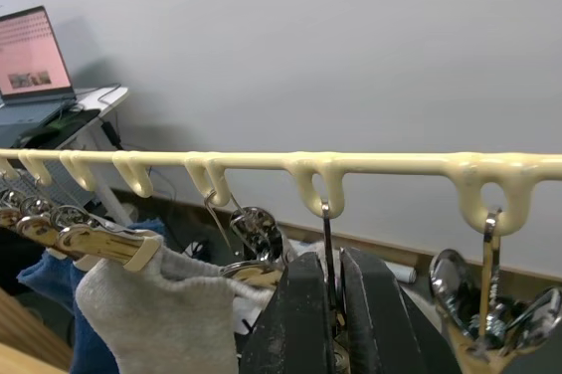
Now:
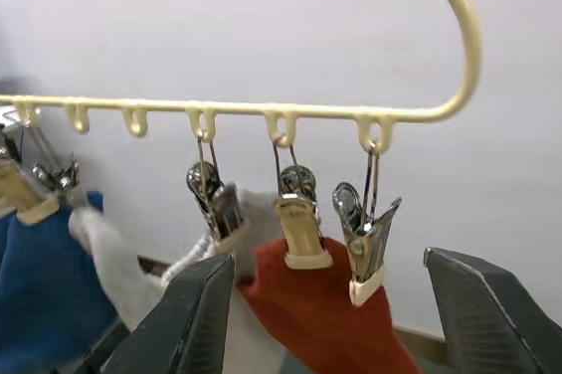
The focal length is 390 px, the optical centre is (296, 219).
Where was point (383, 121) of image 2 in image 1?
moved
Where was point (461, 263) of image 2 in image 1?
on the gripper
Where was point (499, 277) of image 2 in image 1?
on the gripper
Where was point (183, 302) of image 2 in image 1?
on the gripper
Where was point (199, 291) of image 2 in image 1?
on the gripper
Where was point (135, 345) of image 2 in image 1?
on the gripper
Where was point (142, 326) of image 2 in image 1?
on the gripper
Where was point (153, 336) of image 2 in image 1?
on the gripper
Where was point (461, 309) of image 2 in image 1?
on the gripper
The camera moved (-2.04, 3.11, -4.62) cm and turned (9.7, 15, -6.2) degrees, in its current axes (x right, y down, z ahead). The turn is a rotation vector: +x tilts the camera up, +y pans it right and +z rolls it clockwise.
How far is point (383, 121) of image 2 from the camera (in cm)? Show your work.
Match in image 1: it moved, so can't triangulate
Depth by eye ≈ 15.3 cm
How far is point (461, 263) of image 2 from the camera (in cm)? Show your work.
Match in image 1: it moves with the camera, so can't triangulate
Depth by eye ≈ 8.9 cm
